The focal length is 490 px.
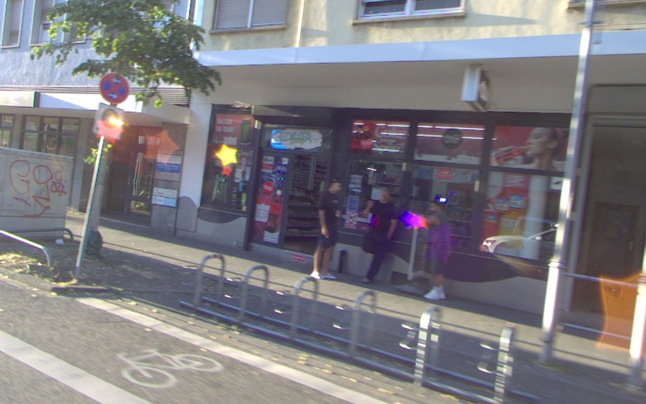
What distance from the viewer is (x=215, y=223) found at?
38.7ft

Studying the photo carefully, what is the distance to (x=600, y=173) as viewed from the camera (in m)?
13.0

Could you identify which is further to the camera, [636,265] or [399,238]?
[636,265]

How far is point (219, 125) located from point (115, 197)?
16.7ft

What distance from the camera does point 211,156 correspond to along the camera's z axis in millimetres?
12174

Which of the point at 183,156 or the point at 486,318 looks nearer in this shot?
the point at 486,318

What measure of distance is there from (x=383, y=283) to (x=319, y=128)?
334 centimetres

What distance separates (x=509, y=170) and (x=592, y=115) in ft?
4.85

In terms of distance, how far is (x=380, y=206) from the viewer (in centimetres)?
957

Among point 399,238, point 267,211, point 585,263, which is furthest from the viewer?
point 585,263

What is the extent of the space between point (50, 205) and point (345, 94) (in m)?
6.31

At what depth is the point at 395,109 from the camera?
9.78 m

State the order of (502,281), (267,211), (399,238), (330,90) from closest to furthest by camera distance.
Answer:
(502,281)
(399,238)
(330,90)
(267,211)

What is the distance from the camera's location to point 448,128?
9.27 meters

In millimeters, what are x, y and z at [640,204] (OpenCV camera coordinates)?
(7771, 44, 12591)

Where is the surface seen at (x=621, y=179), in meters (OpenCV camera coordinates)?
(7.38, -0.54, 12.69)

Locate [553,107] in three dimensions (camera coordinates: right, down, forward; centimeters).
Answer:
(383, -152, 845)

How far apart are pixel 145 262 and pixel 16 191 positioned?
293cm

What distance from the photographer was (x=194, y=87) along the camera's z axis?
280 inches

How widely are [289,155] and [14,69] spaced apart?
11.5 metres

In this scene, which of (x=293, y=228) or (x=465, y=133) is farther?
(x=293, y=228)

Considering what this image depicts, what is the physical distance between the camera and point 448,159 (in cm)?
925

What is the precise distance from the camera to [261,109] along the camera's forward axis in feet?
35.7
